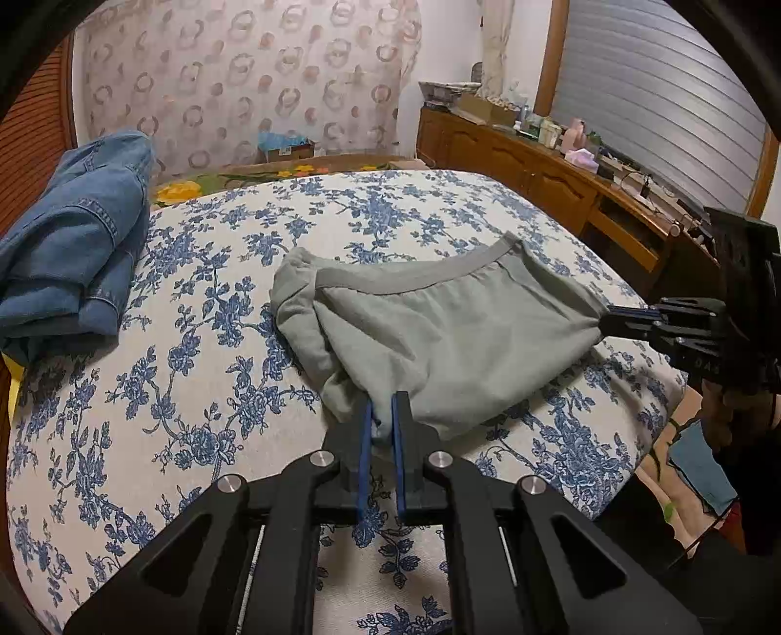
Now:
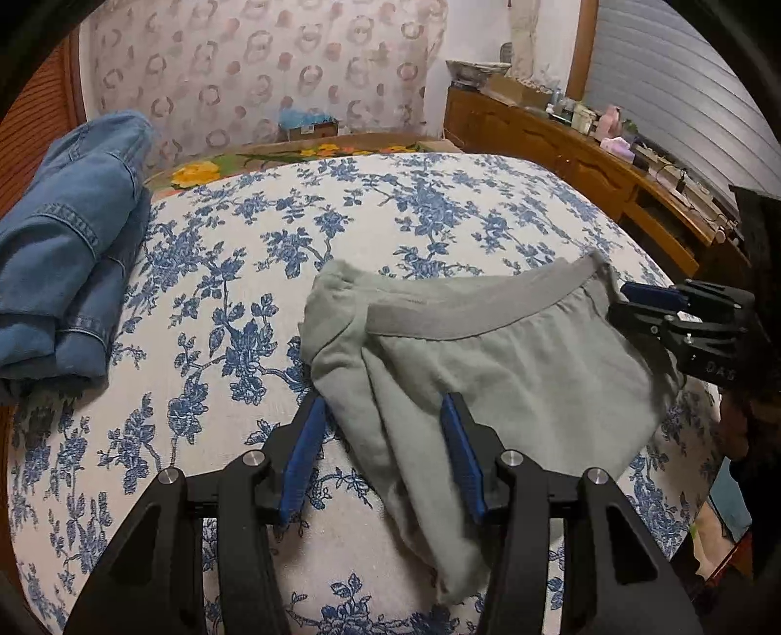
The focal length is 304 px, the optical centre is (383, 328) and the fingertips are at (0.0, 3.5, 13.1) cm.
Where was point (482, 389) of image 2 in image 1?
[402, 325]
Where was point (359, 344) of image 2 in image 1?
[311, 299]
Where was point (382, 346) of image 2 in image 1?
[325, 294]
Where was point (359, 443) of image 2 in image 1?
[308, 358]
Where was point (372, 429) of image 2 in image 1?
[317, 347]
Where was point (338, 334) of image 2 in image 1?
[296, 292]
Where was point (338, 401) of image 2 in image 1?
[294, 334]
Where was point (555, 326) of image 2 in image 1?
[466, 286]
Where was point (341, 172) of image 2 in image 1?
[309, 189]
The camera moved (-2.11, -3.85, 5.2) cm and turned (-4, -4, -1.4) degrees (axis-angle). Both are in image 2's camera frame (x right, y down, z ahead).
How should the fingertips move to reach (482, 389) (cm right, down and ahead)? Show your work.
In image 1: (402, 325)
Lens distortion: small
Corrected for the turn = (402, 325) rotated by (4, 4, 1.4) degrees = (424, 304)
Parallax in y = 304 − 389 = -85 px
Pixels from centre = 304 − 328 = -24 px
Depth = (focal length × move down − pixels from centre × move ahead) / parallax = (304 × (-3.85) − (-24) × 5.2) / (-85) = (-1170.4 − (-124.8)) / (-85) = -1045.6 / (-85) = 12.3 cm
Right of the camera ≈ 4.2 cm
Down from the camera ≈ 2.6 cm
Offset = (right, down, depth) − fingertips = (4.2, 2.6, 12.3) − (0.0, 3.5, 13.1) = (4.2, -0.9, -0.8) cm
Between the fingers? maybe
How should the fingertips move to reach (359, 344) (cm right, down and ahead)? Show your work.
In image 1: (311, 299)
Lens distortion: small
Corrected for the turn = (311, 299) rotated by (4, 4, 1.4) degrees = (334, 276)
Parallax in y = 276 − 344 = -68 px
Pixels from centre = 276 − 328 = -52 px
Depth = (focal length × move down − pixels from centre × move ahead) / parallax = (304 × (-3.85) − (-52) × 5.2) / (-68) = (-1170.4 − (-270.4)) / (-68) = -900 / (-68) = 13.2 cm
Right of the camera = (x − centre x) × depth / focal length = (359 − 383) × 13.2 / 304 = -1.0 cm
Down from the camera = (y − centre y) × depth / focal length = (344 − 328) × 13.2 / 304 = 0.7 cm
Offset = (right, down, depth) − fingertips = (-1.0, 0.7, 13.2) − (0.0, 3.5, 13.1) = (-1.0, -2.8, 0.1) cm
Between the fingers? no
